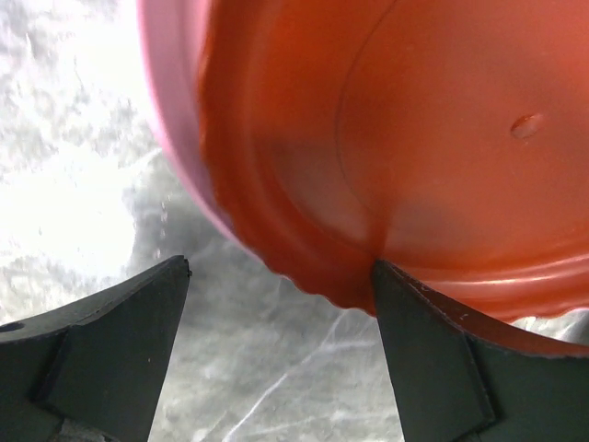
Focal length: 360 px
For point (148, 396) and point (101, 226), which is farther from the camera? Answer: Point (101, 226).
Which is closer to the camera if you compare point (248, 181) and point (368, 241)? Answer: Point (248, 181).
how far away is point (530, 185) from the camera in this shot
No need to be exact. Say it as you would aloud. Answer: Fifteen centimetres.
